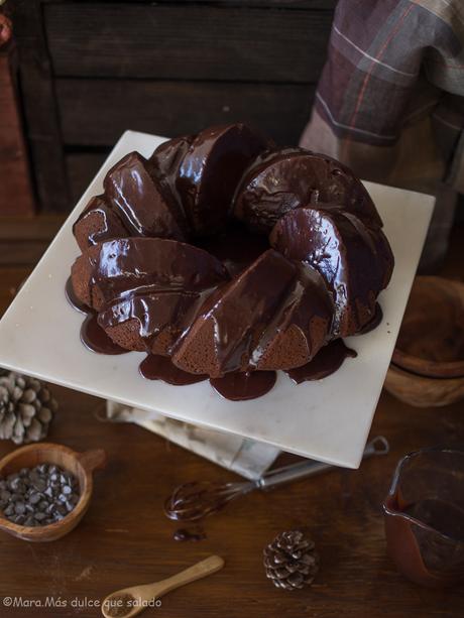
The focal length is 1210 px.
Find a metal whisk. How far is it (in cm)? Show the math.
Position in the image: (227, 492)
Endpoints: (164, 510), (388, 446)
Apparent span = sqrt((388 - 164)^2 + (510 - 446)^2) = 233 px
Real span: about 21.3 cm
Distance = focal length * real span / apparent span = 1210 * 21.3 / 233 = 110.6 cm
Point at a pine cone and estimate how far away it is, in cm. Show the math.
Position in the image: (291, 561)
Endpoints: (288, 531), (294, 589)
Apparent span = sqrt((294 - 288)^2 + (589 - 531)^2) = 58 px
Real span: about 5.0 cm
Distance = focal length * real span / apparent span = 1210 * 5.0 / 58 = 104.3 cm
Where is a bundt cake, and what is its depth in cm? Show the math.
Position in the image: (231, 260)
Endpoints: (83, 251), (391, 269)
Apparent span = sqrt((391 - 83)^2 + (269 - 251)^2) = 309 px
Real span: about 24.1 cm
Distance = focal length * real span / apparent span = 1210 * 24.1 / 309 = 94.4 cm
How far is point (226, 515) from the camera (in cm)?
109.4
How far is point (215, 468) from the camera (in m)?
1.12
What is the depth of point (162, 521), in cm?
108.7
